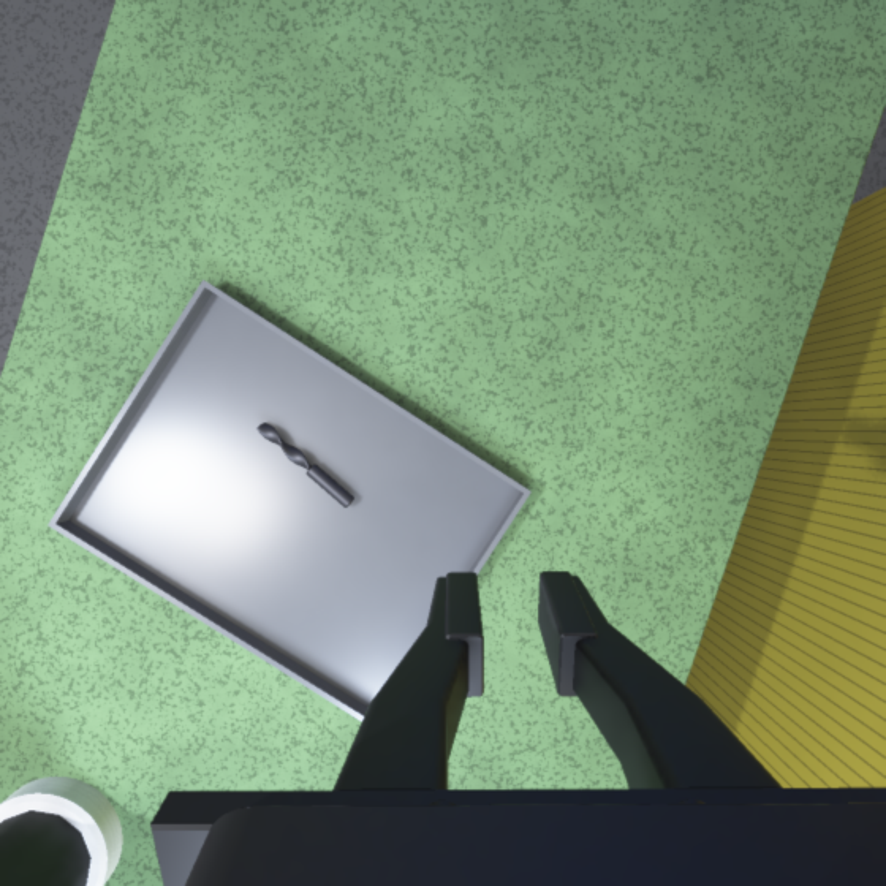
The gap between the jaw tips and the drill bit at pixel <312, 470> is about 0.231 meters.
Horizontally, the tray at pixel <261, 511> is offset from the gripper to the left.
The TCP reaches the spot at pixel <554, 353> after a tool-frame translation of 0.057 meters to the right, 0.043 meters up and 0.237 meters forward.
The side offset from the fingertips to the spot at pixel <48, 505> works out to 0.291 meters to the left.
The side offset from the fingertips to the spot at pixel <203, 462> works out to 0.184 meters to the left.
